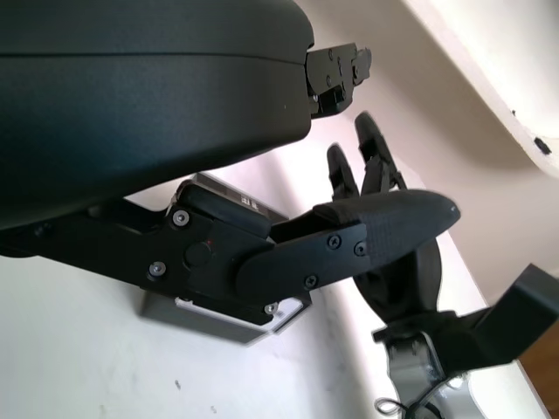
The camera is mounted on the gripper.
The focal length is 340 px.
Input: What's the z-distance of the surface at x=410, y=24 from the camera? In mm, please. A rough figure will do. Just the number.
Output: 485
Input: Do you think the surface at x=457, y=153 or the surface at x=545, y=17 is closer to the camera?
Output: surface at x=545, y=17
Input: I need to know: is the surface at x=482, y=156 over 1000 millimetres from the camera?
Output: No.
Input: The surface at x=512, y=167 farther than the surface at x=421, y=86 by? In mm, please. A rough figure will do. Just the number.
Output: 108
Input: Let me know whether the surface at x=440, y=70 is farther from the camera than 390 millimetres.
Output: Yes.
